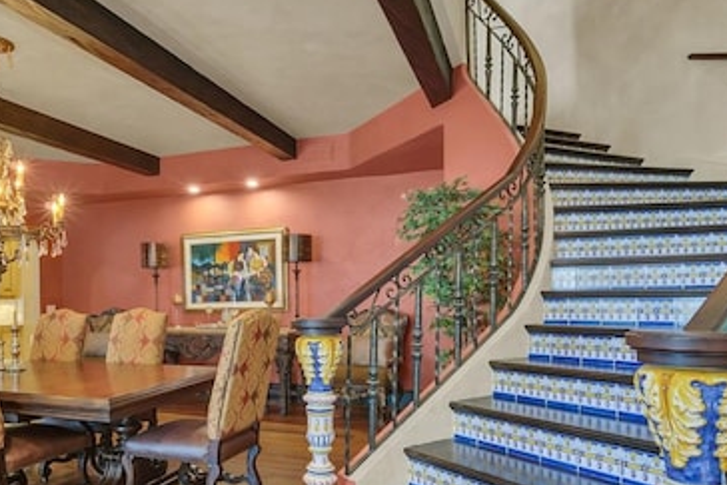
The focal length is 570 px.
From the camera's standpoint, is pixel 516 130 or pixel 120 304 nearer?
pixel 516 130

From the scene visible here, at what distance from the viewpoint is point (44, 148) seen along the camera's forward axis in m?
5.87

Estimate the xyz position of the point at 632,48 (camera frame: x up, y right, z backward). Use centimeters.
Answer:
(156, 217, -511)

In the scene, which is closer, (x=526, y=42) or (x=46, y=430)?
(x=46, y=430)

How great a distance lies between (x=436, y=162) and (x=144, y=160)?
318 centimetres

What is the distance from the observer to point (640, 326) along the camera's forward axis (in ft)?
8.15

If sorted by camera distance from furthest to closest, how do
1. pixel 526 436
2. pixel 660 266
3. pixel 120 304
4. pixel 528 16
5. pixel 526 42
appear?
pixel 120 304, pixel 528 16, pixel 526 42, pixel 660 266, pixel 526 436

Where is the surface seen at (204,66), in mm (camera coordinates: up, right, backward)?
(1247, -1160, -4133)

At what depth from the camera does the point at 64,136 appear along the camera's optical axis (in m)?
5.14

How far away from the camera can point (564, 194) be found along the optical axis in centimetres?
347

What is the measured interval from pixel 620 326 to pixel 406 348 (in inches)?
129

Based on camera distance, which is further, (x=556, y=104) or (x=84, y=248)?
(x=84, y=248)

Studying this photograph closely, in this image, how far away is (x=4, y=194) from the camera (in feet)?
10.7

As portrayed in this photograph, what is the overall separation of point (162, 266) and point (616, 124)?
16.6 ft

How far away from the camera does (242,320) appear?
2.65 metres

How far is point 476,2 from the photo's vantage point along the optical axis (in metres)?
4.73

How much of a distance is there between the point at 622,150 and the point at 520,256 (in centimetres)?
224

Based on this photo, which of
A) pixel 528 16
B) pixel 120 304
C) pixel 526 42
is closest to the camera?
pixel 526 42

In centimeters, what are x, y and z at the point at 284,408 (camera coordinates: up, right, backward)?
(-164, -79, -536)

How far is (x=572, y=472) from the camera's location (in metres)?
1.95

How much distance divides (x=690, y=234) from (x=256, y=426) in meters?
2.37

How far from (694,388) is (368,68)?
144 inches

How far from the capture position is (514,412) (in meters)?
2.23
